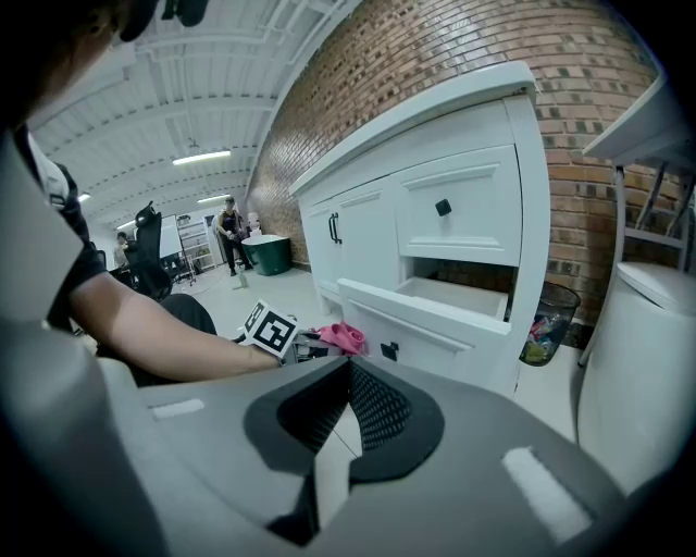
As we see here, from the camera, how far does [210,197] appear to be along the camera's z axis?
4309 mm

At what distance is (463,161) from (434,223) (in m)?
0.147

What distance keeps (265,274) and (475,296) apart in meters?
2.822

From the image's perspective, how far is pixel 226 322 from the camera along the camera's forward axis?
136.6 cm

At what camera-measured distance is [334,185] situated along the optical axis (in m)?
0.583

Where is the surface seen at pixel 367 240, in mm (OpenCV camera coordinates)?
(59, -125, 543)

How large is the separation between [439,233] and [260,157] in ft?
14.305

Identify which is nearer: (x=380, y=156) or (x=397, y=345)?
(x=397, y=345)

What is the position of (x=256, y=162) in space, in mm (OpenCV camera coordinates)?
(-2395, -2971, 3384)

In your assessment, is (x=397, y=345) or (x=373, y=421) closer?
(x=373, y=421)

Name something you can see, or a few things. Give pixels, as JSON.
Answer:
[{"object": "small waste bin", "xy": [542, 321]}]

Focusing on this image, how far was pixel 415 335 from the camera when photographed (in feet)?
0.722

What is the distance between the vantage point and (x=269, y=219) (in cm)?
342.9

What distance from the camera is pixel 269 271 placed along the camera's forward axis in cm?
254.4

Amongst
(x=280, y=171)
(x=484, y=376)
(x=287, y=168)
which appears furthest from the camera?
(x=280, y=171)

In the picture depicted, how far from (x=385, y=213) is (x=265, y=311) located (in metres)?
0.391

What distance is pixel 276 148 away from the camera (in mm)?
2126

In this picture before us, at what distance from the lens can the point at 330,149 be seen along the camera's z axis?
1.215m
